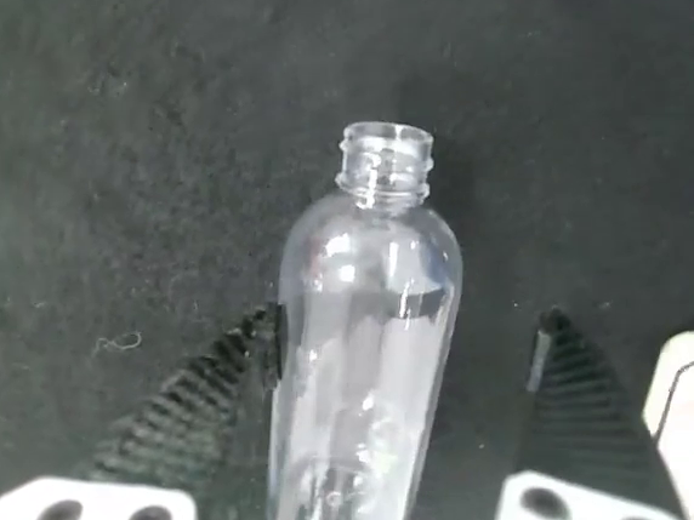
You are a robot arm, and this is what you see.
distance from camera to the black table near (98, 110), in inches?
Around 5.1 inches.
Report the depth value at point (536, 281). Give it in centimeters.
Around 15.2 centimeters.
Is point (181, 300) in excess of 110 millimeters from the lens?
Yes.
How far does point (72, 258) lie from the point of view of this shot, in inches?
Around 5.8 inches.
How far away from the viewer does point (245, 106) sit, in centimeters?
Around 13.1 centimeters.
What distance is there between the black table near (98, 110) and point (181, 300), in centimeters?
Around 5.4 centimeters.
